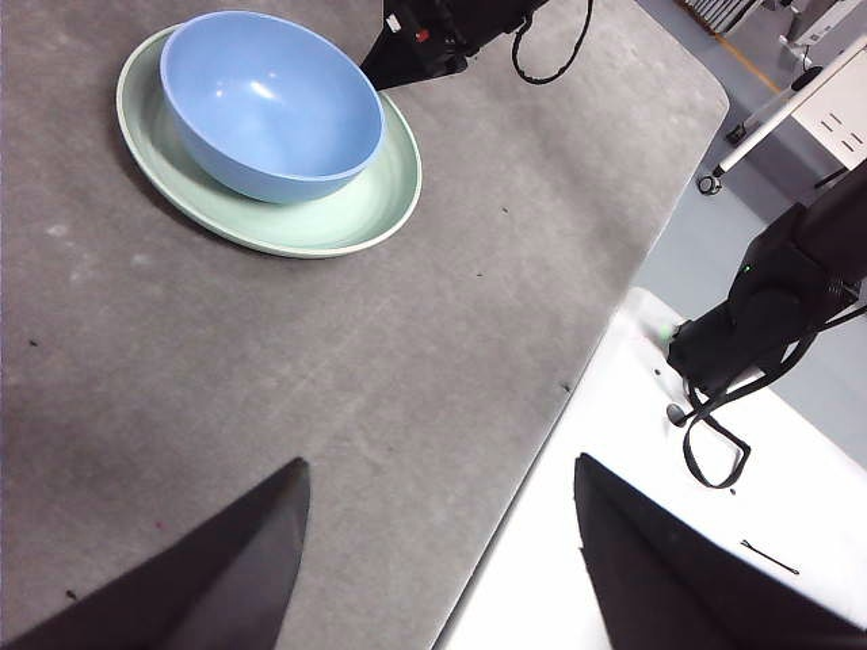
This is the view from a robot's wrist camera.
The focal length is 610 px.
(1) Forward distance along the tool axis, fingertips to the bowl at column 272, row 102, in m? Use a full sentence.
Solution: Looking down the gripper's axis, the fingertips are behind the bowl at column 272, row 102 by 0.372 m.
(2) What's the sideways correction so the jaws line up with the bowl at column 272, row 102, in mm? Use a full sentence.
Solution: The side-to-side move that centers the gripper on the bowl at column 272, row 102 is 125 mm to the left.
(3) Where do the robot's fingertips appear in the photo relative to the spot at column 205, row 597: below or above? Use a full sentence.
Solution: In the photo, the robot's fingertips are above the spot at column 205, row 597.
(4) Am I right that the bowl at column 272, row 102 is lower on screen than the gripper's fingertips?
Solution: No.
